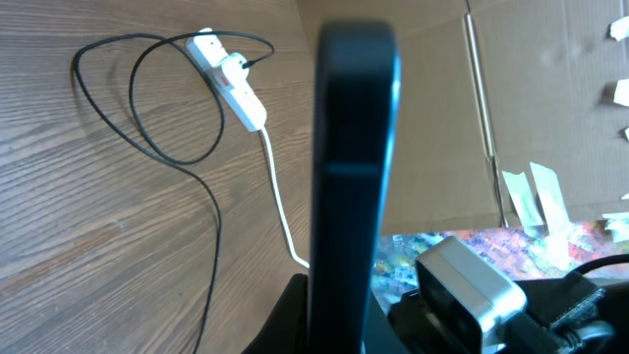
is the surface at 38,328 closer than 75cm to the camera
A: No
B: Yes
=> B
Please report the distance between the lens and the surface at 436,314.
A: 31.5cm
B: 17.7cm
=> B
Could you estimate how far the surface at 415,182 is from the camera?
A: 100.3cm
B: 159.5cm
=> A
